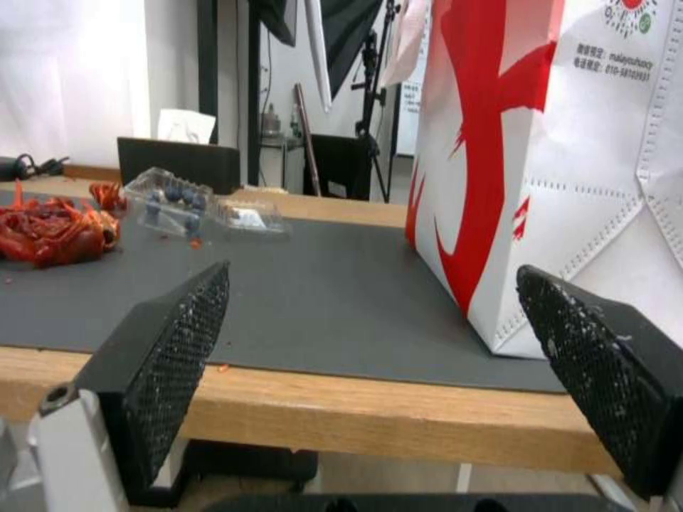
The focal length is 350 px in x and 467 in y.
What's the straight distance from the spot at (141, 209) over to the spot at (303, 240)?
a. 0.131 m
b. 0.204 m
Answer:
b
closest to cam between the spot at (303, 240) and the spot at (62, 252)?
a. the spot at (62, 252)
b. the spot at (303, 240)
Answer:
a
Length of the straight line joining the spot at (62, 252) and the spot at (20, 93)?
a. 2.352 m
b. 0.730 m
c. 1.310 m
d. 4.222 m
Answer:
b
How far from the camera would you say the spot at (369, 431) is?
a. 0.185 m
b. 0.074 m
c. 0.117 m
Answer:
a
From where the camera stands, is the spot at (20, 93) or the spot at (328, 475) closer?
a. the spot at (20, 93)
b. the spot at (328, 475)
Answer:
a
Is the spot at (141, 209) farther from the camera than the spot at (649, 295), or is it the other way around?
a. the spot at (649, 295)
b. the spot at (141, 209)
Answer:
b
